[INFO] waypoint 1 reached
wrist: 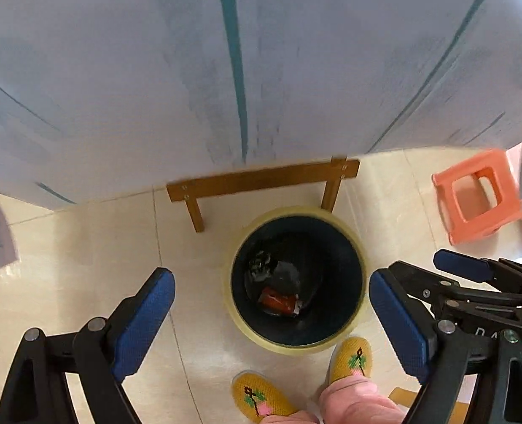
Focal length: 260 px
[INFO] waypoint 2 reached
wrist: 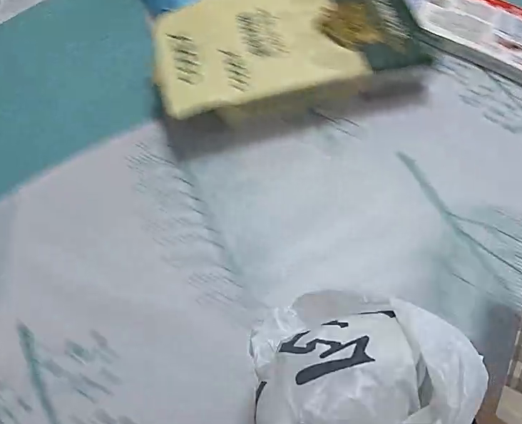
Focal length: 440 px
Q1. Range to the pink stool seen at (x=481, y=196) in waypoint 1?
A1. Approximately 71.6 centimetres.

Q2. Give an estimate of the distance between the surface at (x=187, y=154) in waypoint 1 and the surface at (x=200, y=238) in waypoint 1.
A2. ~52.2 centimetres

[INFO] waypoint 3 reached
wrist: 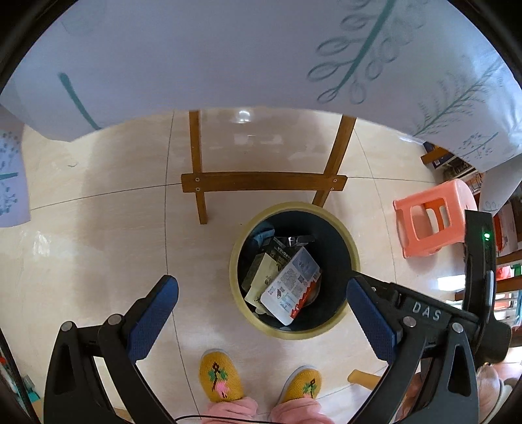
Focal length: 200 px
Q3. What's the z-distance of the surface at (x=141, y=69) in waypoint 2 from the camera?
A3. About 27.9 centimetres from the camera.

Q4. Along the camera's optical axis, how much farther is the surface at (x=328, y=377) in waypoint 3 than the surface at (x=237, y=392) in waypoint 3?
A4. That's about 10.1 centimetres.

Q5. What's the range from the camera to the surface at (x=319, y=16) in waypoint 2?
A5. About 23.3 centimetres.

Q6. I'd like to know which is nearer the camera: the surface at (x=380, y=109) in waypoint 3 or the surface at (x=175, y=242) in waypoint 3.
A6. Looks like the surface at (x=380, y=109) in waypoint 3.

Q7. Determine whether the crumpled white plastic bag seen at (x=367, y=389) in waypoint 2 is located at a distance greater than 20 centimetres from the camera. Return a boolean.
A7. False

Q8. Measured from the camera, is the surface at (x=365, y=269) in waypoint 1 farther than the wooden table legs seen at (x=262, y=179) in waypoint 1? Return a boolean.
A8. False

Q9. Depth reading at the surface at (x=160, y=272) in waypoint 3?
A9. Around 49.4 centimetres.

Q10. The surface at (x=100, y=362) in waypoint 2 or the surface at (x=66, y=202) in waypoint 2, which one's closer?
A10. The surface at (x=100, y=362) in waypoint 2 sits closer.

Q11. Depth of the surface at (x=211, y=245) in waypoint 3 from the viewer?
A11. I'd estimate 54.2 centimetres.

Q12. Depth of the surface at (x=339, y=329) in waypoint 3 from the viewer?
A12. It's about 53.4 centimetres away.

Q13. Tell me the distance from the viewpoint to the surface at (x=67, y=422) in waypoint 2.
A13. It's 17.4 centimetres away.

